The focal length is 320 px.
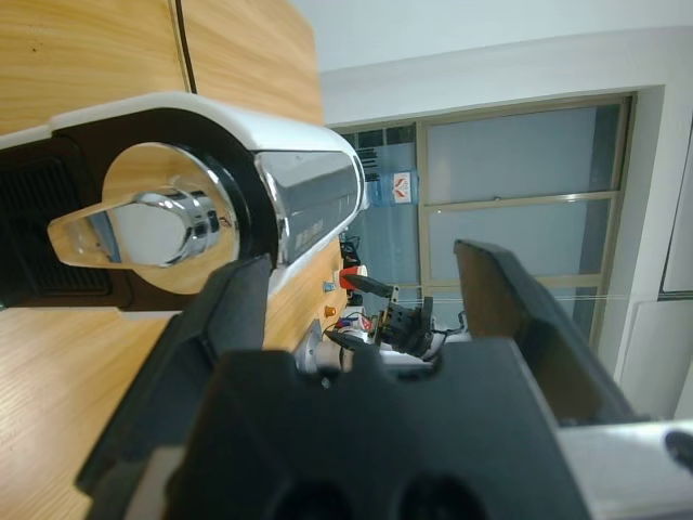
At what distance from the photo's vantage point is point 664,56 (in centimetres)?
159.0

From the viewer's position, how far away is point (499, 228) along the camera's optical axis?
2.300 metres

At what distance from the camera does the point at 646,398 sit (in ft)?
6.818

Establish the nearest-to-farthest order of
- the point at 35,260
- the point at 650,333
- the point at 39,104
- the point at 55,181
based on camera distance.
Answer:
the point at 55,181 → the point at 35,260 → the point at 39,104 → the point at 650,333

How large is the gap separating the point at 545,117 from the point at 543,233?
2.449 feet

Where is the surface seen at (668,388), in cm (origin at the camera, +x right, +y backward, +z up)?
(203.9, -202.8, -69.6)

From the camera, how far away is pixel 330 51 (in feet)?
6.695

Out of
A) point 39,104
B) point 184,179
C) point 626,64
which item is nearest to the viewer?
point 184,179

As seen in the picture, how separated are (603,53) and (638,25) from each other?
0.194m

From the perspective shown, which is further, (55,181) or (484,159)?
(484,159)

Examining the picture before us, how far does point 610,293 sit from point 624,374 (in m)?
0.537

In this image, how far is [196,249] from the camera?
0.440ft

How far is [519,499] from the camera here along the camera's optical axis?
3.9 centimetres

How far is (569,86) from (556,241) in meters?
0.954

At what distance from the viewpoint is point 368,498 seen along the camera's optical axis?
0.040m

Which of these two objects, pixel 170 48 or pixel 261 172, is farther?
pixel 170 48

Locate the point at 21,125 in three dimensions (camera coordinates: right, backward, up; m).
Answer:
(-0.237, -0.219, 0.111)

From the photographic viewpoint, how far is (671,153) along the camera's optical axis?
66.42 inches

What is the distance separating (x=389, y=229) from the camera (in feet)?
8.114

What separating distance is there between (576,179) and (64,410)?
262.3cm

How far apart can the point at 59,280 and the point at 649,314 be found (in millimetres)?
2658

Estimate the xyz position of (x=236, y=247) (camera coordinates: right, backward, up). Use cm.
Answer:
(-5.1, -14.1, 1.5)

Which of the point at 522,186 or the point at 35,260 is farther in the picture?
the point at 522,186
